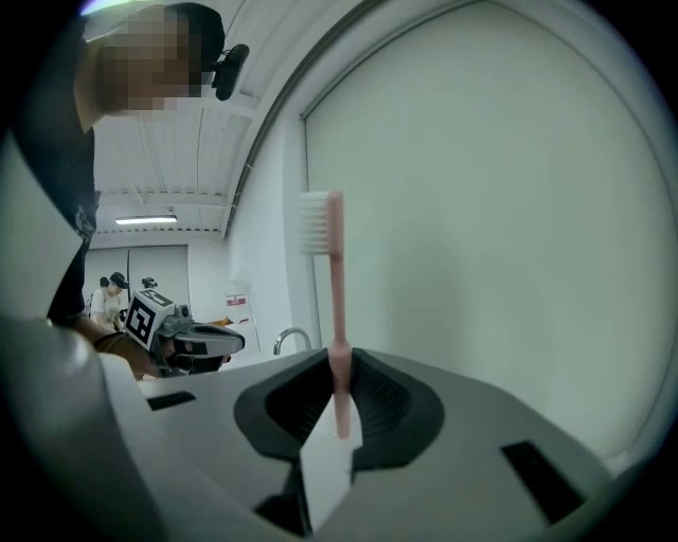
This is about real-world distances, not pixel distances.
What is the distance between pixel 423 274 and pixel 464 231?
0.580ft

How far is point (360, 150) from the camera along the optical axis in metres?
0.628

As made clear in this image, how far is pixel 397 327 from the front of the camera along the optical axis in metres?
0.534

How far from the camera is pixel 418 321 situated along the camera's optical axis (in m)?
0.477

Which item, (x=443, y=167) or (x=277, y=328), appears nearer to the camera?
(x=443, y=167)

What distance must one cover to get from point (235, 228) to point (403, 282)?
2.877 metres

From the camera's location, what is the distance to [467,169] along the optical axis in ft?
1.125

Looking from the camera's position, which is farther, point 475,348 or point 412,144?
point 412,144

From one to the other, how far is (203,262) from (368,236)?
15.005 ft

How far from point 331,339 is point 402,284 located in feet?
1.671

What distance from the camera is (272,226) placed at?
94.9 centimetres

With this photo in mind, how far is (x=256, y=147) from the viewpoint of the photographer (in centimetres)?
145.6

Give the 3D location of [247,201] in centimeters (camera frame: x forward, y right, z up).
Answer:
(166.5, -110.7, 81.2)

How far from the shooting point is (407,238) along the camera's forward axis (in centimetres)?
50.3

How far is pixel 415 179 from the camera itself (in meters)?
0.464

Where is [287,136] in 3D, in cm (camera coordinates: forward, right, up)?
(89.7, -36.9, 93.7)

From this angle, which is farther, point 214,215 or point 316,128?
point 214,215
